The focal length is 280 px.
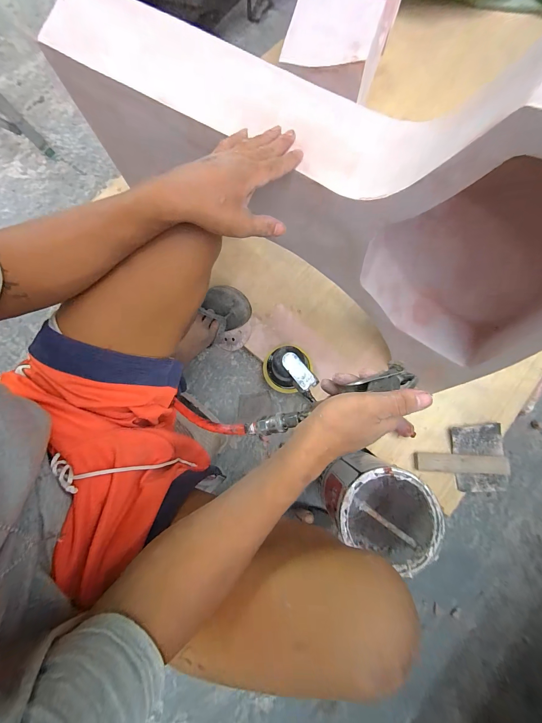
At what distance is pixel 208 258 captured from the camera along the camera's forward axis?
37.5cm

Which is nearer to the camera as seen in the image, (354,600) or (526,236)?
(354,600)

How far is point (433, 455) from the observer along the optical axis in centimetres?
63.8

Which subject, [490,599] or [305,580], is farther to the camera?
[490,599]

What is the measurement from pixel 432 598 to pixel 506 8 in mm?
1828

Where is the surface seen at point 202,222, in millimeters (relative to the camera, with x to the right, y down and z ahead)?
(-71, -145, 294)

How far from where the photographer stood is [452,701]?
57.1 cm

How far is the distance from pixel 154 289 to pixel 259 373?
1.340 ft

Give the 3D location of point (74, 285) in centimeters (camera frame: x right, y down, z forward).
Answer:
(-21.5, -8.4, 31.0)

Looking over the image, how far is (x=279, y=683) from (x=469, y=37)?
1.672 metres

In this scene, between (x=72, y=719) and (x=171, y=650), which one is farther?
(x=171, y=650)

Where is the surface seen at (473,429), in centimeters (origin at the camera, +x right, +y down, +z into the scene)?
(47.2, 15.8, 65.7)

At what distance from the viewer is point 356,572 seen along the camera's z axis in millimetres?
277

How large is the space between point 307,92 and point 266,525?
0.524 meters

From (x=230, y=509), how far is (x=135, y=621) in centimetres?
11.1

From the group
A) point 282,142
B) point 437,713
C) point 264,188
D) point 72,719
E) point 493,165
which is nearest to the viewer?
point 72,719

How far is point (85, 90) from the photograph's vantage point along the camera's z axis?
436 millimetres

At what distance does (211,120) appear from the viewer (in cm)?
36.0

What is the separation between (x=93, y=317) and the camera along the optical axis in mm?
342

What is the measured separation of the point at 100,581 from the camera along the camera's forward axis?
31.3 centimetres

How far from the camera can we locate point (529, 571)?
646 millimetres

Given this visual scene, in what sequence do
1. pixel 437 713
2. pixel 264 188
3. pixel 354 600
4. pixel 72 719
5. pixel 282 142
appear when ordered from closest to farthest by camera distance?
pixel 72 719 → pixel 354 600 → pixel 282 142 → pixel 264 188 → pixel 437 713

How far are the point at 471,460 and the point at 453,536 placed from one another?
0.609 feet
